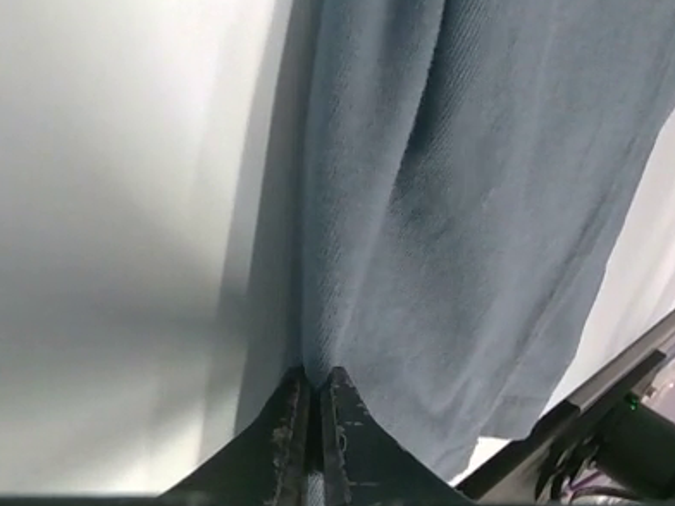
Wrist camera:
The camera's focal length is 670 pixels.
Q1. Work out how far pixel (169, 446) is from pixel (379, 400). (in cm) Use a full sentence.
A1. The vector from pixel (169, 446) to pixel (379, 400) has a length of 5.6 cm.

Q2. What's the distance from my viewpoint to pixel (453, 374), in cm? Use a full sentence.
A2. The range from the camera to pixel (453, 374) is 19.2 cm.

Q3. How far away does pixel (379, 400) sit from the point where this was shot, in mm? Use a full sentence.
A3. The camera sees pixel (379, 400) at a depth of 169 mm.

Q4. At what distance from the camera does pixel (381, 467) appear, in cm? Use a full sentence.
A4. The range from the camera to pixel (381, 467) is 8.7 cm.

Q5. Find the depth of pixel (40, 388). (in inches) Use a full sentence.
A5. From the viewpoint of this photo, pixel (40, 388) is 4.1 in away.

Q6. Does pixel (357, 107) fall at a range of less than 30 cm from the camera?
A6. yep

